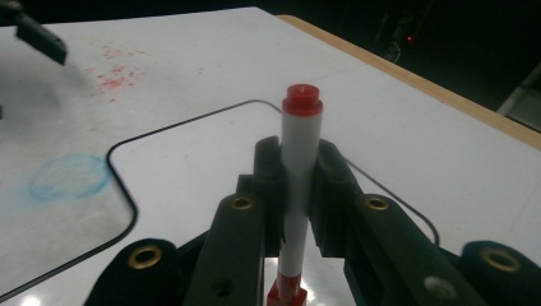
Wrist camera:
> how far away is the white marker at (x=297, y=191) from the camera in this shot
I'd say 9.0 cm.
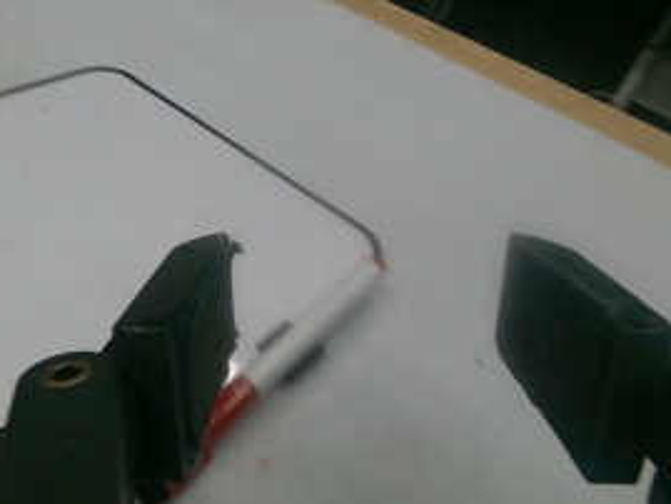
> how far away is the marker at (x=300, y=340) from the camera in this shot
I'd say 19.4 cm.
